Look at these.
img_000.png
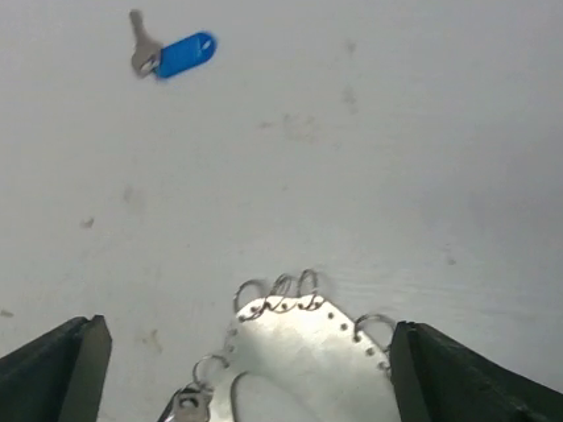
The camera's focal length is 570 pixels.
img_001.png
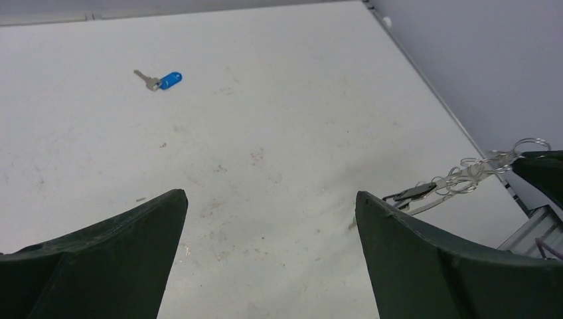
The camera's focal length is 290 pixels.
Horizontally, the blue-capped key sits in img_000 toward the left.
